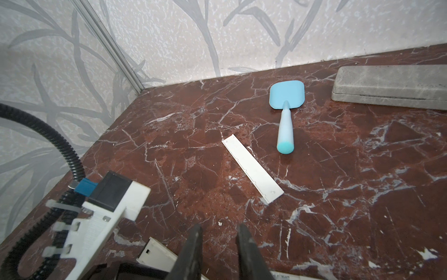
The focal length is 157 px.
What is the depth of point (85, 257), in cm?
12.1
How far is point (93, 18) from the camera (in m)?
0.54
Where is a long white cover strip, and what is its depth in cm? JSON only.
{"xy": [252, 168], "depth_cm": 27.2}
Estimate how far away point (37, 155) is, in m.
0.45
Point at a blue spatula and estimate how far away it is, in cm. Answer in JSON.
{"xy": [285, 109], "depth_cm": 32.1}
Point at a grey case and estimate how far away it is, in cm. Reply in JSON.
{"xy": [391, 87], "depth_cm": 25.3}
